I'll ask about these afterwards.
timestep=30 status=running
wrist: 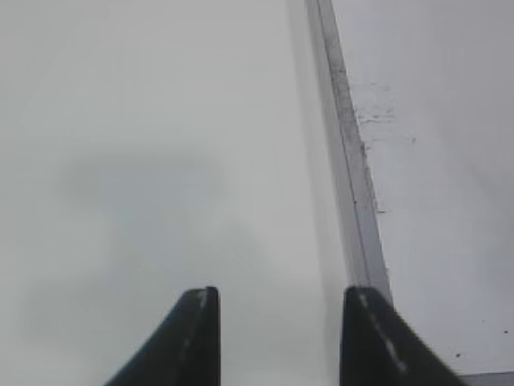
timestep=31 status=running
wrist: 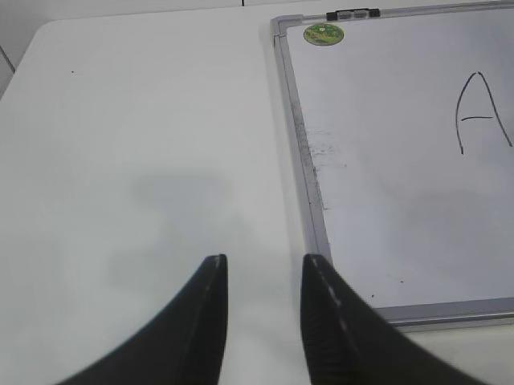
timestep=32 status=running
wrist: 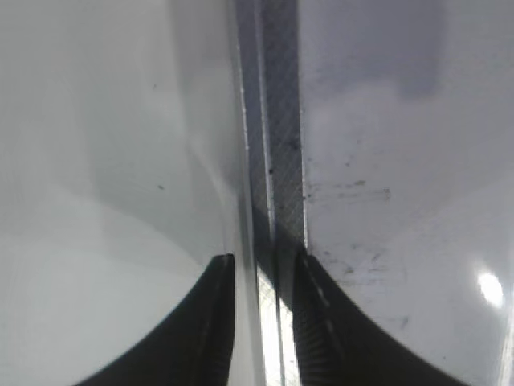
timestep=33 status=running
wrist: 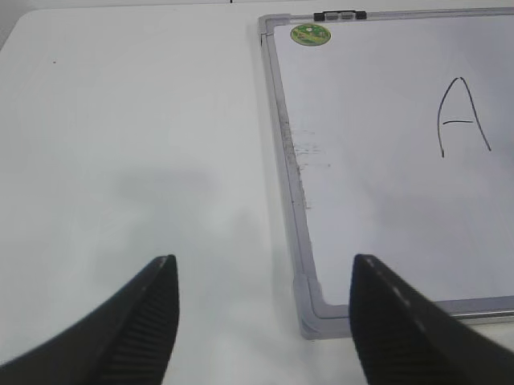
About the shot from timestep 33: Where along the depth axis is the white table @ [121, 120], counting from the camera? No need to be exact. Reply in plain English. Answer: Approximately 44cm.
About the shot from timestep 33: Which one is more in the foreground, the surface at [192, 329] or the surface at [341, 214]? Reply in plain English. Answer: The surface at [192, 329] is nearer.
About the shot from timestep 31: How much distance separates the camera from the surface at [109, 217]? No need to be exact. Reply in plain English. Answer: Somewhere near 37cm.
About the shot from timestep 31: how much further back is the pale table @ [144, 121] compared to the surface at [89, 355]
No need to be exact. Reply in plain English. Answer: Roughly 16cm farther from the camera.
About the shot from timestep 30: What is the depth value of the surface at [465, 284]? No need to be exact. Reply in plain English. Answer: The surface at [465, 284] sits about 34cm away.
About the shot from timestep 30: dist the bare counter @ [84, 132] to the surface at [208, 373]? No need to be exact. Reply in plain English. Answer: 34cm or so.
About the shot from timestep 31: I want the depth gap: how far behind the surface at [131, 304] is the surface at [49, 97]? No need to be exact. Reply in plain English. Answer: The surface at [49, 97] sits 16cm further back.
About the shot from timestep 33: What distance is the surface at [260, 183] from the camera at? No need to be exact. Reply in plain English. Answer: The depth is 39cm.
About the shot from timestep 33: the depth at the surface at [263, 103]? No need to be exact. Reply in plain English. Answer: It's about 46cm away.
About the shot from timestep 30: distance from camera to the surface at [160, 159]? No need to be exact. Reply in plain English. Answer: Depth: 40cm.
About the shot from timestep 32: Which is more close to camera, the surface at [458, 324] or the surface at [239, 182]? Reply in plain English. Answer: Pretty sure it's the surface at [239, 182].
